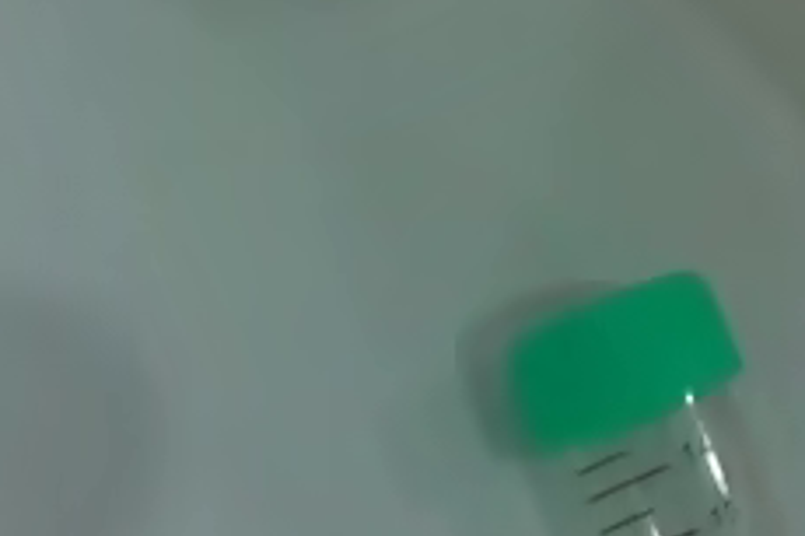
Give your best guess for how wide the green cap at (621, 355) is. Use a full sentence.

The green cap at (621, 355) is approximately 12 mm in width.

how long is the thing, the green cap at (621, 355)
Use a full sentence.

The real-world length of the green cap at (621, 355) comes to approximately 20 mm.

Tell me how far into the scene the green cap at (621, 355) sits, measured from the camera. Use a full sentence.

The distance from the camera to the green cap at (621, 355) is 185 mm.

